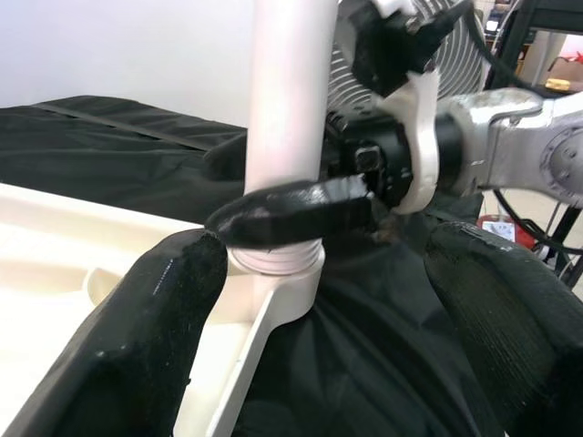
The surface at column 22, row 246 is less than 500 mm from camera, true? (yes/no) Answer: Yes
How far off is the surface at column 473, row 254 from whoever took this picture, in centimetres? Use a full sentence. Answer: Along the camera's viewing axis, the surface at column 473, row 254 is 7.7 cm out.
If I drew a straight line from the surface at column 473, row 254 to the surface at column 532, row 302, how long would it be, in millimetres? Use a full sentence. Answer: The vector from the surface at column 473, row 254 to the surface at column 532, row 302 has a length of 17 mm.
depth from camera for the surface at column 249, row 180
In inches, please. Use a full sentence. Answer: Measured from the camera, the surface at column 249, row 180 is 7.3 in away.
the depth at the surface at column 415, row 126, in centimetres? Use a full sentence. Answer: The camera is separated from the surface at column 415, row 126 by 18.3 cm.
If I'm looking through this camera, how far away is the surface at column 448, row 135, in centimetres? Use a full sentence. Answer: The surface at column 448, row 135 sits 19.9 cm from the camera.
